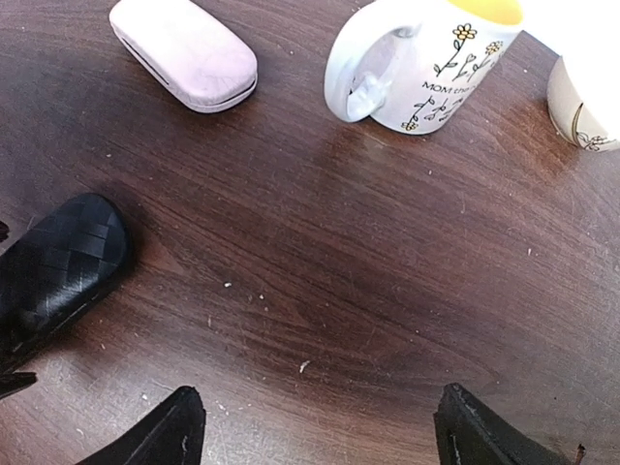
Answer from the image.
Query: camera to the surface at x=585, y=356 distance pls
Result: The depth is 21.0 cm.
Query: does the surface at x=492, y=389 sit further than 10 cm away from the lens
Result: yep
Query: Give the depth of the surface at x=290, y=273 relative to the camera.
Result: Somewhere near 19.9 cm.
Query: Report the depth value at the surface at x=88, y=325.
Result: Looks like 17.1 cm.
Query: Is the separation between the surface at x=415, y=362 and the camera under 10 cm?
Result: nope
